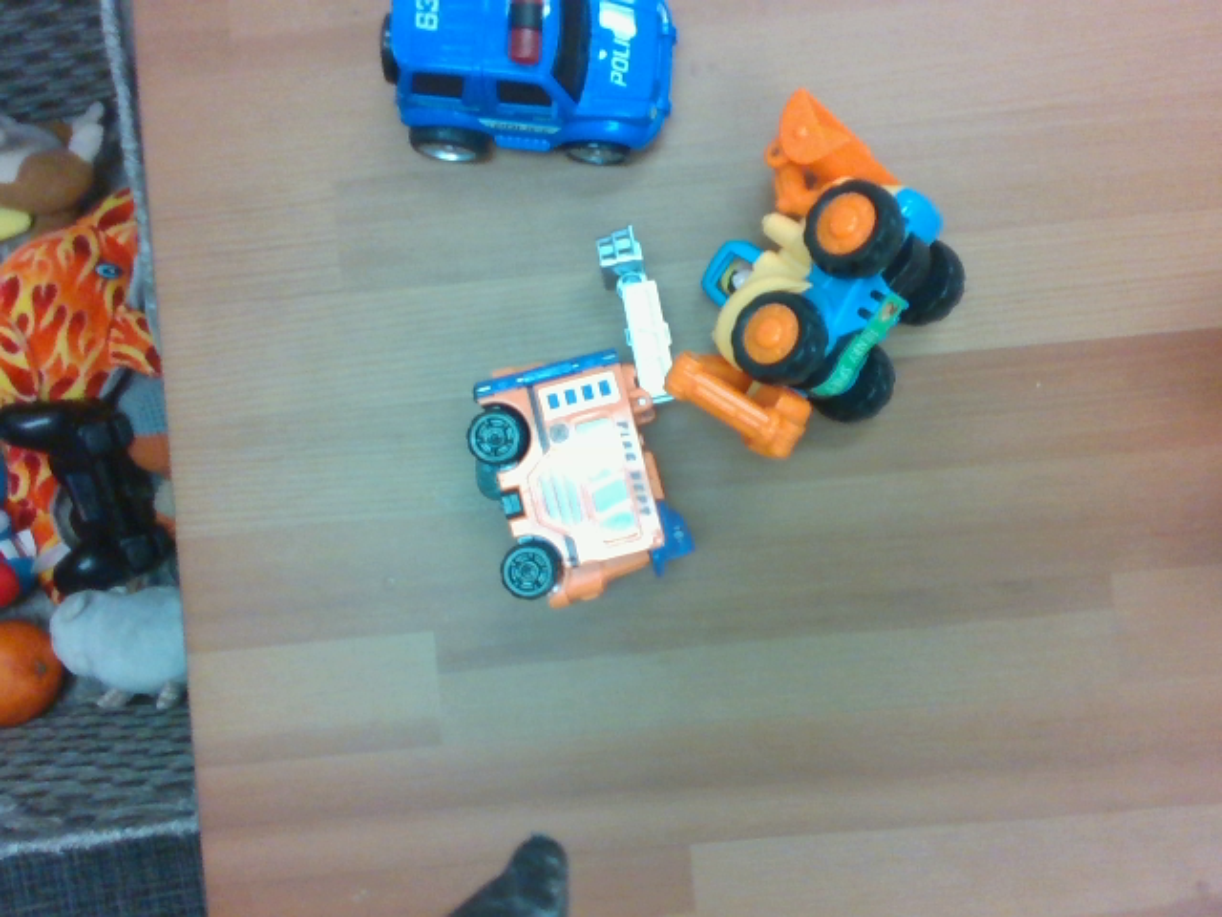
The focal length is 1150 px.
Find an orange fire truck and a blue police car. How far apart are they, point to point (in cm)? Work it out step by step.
Orange fire truck: at (575, 488), depth ≈ 33.7 cm
Blue police car: at (527, 73), depth ≈ 31.9 cm
Difference across the image ≈ 11.5 cm
Depth difference = 33.7 − 31.9 = 1.8 cm
Straight-line distance = √(difference across the image² + depth difference²) = √(11.5² + 1.8²) = 11.6 cm
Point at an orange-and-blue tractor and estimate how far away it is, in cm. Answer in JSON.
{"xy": [831, 306], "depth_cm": 30.9}
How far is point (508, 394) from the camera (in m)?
0.339
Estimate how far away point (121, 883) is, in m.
0.632
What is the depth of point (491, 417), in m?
0.328
